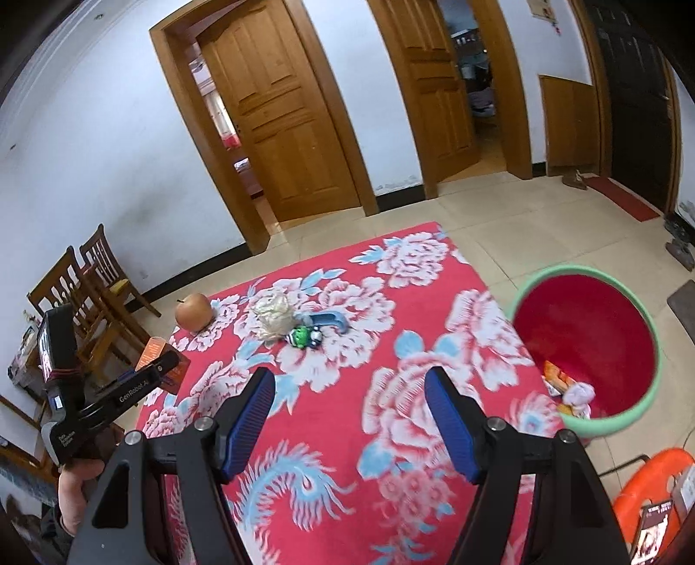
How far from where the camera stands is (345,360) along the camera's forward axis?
292mm

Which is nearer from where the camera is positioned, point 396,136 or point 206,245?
point 396,136

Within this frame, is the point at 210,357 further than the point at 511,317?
Yes

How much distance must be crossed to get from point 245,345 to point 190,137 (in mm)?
1695

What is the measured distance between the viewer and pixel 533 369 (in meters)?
0.21

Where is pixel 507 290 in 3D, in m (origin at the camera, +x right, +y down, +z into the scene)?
(0.655, -0.047, 0.962)

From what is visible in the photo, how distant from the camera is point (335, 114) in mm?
1329

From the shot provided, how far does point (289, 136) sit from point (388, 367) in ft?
6.39

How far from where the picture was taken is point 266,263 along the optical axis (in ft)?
5.79

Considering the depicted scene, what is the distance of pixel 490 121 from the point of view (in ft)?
8.14

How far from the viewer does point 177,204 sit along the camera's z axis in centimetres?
155.9

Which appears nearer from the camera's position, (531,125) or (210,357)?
(210,357)

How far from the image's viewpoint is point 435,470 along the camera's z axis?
0.18m

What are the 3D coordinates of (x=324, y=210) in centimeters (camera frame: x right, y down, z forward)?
(-18.9, -73.7, 205.3)

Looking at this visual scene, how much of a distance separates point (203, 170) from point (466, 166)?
214.9 cm

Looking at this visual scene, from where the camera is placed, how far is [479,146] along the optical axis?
242.8 cm

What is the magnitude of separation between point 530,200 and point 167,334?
2654 mm

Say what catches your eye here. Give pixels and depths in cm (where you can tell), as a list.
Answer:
- tissue (576, 393)
- orange plastic stool (643, 482)
- box (152, 350): 23.5 cm
